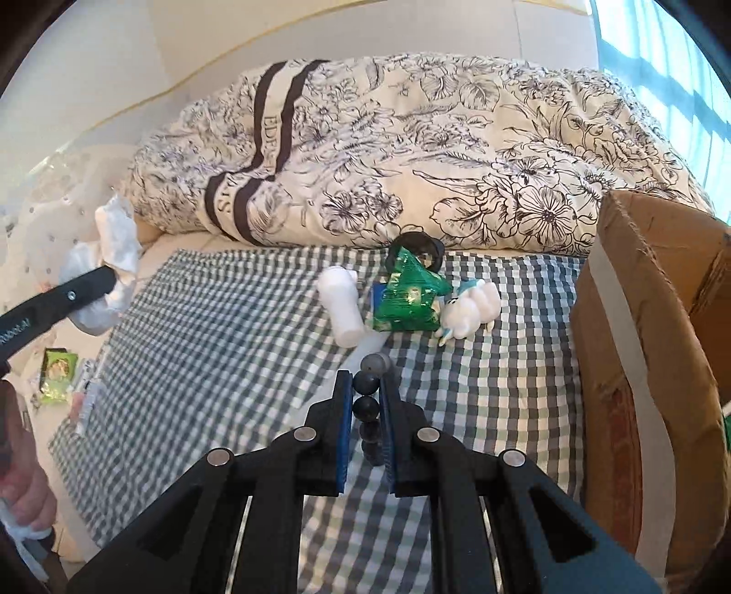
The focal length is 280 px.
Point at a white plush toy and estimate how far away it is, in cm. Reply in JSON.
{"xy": [475, 306], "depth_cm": 24.7}
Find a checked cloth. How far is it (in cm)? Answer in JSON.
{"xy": [224, 343], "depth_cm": 33.4}
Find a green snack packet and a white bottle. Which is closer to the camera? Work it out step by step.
Green snack packet: at (410, 304), depth ≈ 25.9 cm
White bottle: at (336, 283), depth ≈ 31.4 cm
Depths: 25.9 < 31.4
Closer to the camera: green snack packet
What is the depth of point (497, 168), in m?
0.325
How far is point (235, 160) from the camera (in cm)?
62.1
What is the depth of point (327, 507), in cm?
18.0
